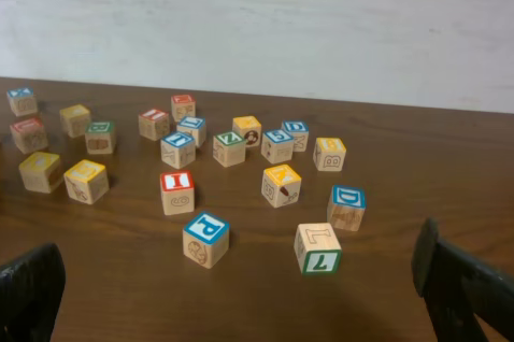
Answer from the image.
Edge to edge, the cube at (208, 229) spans 1.6 inches.
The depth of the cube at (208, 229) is 11.5 inches.
